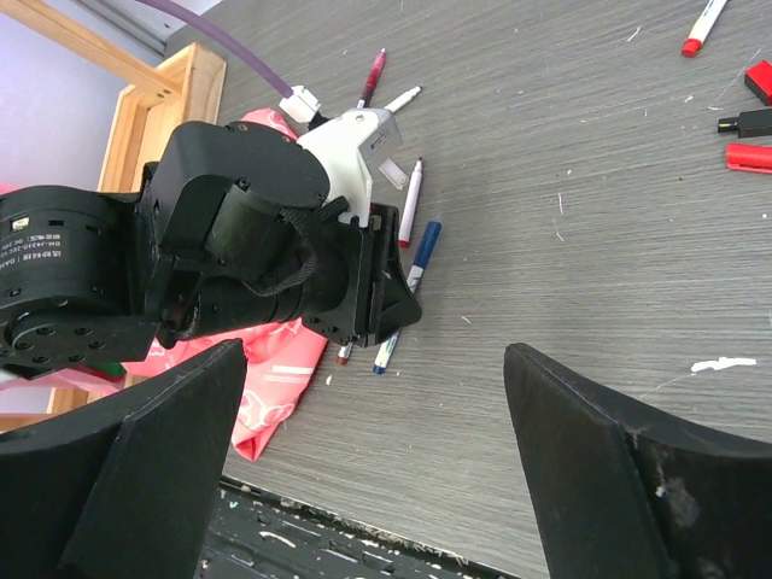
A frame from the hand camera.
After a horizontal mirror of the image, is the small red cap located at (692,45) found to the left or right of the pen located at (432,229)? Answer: left
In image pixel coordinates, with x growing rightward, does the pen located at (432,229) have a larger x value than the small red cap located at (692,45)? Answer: no
